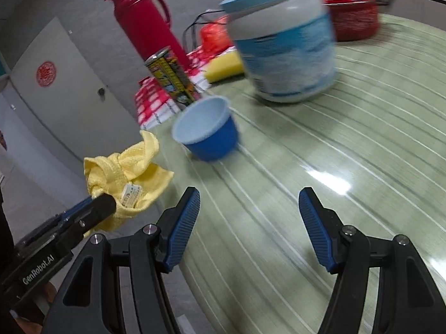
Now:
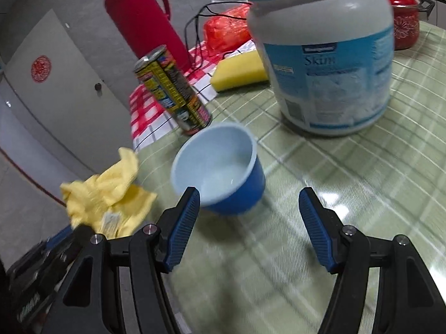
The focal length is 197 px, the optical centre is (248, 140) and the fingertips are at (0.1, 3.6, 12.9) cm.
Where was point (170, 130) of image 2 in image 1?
[172, 114]
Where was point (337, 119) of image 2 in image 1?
[286, 86]
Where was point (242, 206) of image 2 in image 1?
[222, 151]
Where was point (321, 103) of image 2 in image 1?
[274, 76]
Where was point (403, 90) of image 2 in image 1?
[355, 68]
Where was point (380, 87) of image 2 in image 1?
[317, 62]
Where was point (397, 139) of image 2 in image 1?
[342, 102]
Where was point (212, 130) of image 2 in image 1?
[201, 103]
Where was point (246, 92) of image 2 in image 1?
[231, 82]
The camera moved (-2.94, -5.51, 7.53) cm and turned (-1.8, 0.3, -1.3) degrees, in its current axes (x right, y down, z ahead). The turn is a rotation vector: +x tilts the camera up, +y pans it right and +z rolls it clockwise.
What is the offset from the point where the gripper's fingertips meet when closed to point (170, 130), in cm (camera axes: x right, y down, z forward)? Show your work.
Same point in image 1: (172, 114)
Lens distortion: too large to triangulate
Depth ~ 32.2 cm
Right of the camera ~ -13.6 cm
Down from the camera ~ -1.7 cm
Offset = (right, down, depth) - fingertips = (-13.6, -1.7, 32.2) - (0.1, 3.6, 12.9) = (-13.7, -5.3, 19.3) cm
Between the fingers? no
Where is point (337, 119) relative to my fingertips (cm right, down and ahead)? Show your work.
Same point in image 1: (286, 86)
Lens distortion: too large to triangulate
Depth ~ 17.1 cm
Right of the camera ~ 8.4 cm
Down from the camera ~ -2.0 cm
Offset = (right, down, depth) - fingertips = (8.4, -2.0, 17.1) - (0.1, 3.6, 12.9) = (8.3, -5.6, 4.2) cm
Between the fingers? no
